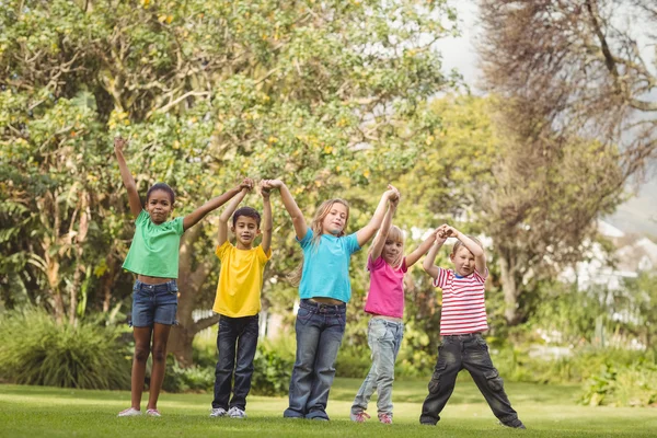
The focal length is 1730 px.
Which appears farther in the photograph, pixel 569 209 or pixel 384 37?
pixel 569 209

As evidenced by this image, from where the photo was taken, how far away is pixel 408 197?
5564 centimetres

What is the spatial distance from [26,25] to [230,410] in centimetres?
1329

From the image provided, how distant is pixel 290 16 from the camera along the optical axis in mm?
26101

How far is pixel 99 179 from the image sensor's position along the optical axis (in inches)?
999

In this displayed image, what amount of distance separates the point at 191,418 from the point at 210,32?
14.6 m

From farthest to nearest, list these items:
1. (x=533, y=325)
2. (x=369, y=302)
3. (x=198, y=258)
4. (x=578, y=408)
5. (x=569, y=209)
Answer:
(x=533, y=325), (x=569, y=209), (x=198, y=258), (x=578, y=408), (x=369, y=302)

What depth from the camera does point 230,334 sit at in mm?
12817

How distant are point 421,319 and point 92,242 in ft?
57.7

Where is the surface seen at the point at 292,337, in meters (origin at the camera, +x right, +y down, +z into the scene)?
(-0.81, 2.71, 39.48)

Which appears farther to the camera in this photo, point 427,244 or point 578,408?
point 578,408

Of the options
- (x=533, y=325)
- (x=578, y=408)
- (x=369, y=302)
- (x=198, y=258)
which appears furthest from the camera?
(x=533, y=325)

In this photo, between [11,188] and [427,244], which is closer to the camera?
[427,244]

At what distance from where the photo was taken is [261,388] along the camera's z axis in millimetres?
28328

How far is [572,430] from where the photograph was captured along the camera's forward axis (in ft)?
46.8

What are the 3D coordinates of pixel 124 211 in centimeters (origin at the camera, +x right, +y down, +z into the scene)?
(-325, -11, 2758)

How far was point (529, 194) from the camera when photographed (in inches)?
1705

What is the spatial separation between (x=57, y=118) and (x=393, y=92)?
591 cm

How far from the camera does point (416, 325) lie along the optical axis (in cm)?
4220

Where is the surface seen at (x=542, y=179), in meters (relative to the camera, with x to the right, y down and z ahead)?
(4.61, -0.86, 37.37)

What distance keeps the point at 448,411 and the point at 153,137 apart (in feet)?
18.4

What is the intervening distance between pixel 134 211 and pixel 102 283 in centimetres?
1606

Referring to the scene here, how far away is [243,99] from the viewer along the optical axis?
25034 millimetres
